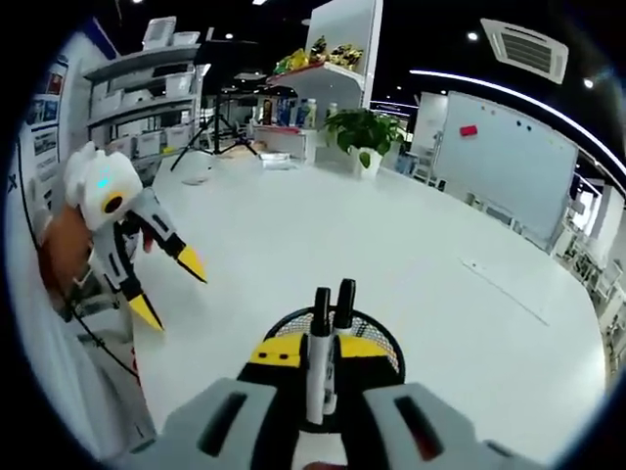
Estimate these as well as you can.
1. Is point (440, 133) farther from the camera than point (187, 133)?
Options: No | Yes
No
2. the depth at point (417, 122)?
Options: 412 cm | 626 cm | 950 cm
412 cm
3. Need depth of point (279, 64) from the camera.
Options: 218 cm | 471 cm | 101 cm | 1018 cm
101 cm
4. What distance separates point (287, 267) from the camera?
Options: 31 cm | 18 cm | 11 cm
31 cm
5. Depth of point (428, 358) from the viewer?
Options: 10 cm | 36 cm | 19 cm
19 cm
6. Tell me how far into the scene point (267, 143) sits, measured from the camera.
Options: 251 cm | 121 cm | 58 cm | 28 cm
121 cm
